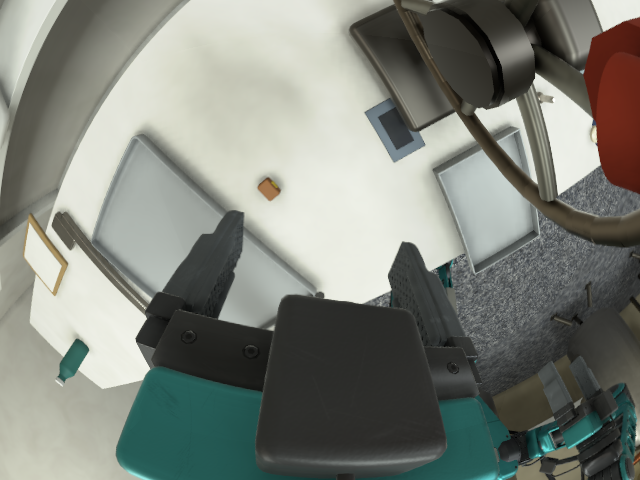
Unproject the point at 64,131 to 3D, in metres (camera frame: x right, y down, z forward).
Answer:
(-0.999, -0.424, 0.617)

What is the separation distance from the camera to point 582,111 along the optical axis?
26.9 centimetres

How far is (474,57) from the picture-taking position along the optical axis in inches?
3.62

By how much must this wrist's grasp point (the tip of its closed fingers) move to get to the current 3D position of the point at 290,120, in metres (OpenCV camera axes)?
(-0.041, -0.167, 0.175)

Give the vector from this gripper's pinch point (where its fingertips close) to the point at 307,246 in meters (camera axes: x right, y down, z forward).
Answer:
(-0.021, 0.007, 0.279)

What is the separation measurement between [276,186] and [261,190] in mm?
23

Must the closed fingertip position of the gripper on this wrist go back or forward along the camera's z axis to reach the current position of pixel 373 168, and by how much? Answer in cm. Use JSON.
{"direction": "forward", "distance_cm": 20.7}

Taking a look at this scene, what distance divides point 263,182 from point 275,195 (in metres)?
0.026

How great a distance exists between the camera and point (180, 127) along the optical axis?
33.6cm

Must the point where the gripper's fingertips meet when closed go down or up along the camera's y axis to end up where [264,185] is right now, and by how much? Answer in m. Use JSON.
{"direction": "up", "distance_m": 0.082}

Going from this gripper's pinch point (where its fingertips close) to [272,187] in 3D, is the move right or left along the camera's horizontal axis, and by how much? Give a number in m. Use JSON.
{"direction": "left", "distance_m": 0.069}

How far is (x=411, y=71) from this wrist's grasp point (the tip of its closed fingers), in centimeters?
24.8

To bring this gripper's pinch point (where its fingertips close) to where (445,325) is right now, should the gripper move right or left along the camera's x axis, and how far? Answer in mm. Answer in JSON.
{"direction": "right", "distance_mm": 52}

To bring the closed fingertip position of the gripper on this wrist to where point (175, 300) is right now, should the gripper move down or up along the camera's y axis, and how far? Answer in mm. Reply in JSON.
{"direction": "down", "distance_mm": 18}

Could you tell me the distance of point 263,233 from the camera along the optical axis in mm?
427

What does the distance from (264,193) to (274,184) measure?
20 mm

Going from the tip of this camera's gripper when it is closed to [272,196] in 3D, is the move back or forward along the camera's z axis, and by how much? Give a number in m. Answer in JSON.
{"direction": "forward", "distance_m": 0.218}

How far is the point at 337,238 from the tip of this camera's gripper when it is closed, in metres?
0.271

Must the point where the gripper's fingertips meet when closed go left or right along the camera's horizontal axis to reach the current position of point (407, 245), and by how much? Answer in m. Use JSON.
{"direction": "right", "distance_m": 0.052}

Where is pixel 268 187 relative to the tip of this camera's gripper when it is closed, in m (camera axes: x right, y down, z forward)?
(-0.075, -0.079, 0.211)
